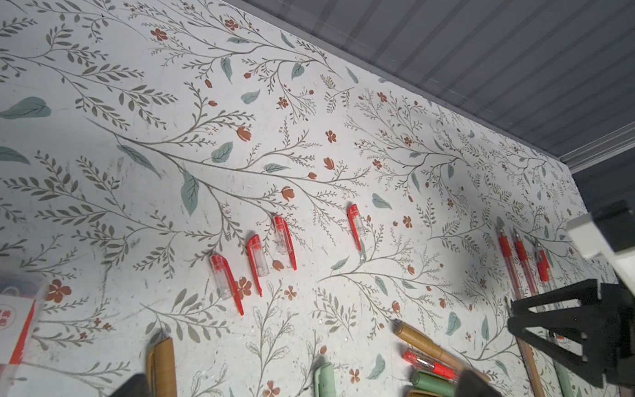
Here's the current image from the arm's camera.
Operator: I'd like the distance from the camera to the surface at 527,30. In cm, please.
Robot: 51.9 centimetres
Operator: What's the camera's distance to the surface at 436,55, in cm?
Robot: 54.6 centimetres
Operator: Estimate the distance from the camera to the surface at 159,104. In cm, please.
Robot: 28.3 centimetres
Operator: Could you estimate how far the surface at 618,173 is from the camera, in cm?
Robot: 76.9 centimetres
